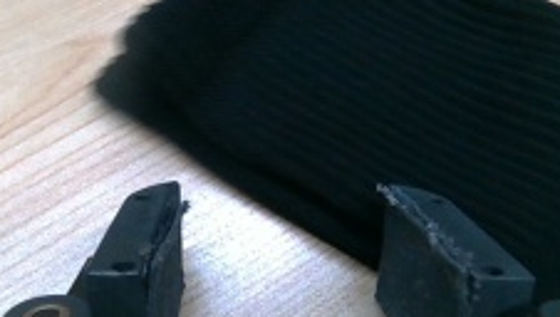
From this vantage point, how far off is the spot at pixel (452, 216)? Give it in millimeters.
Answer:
About 86 millimetres
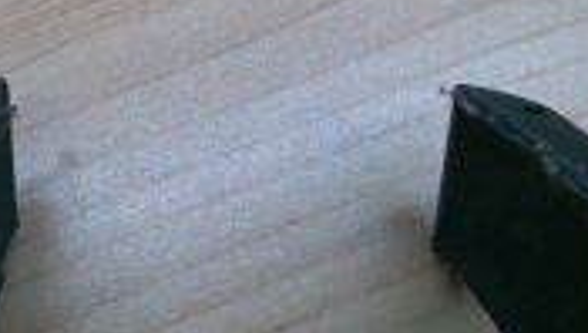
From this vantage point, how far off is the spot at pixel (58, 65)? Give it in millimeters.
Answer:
About 114 millimetres
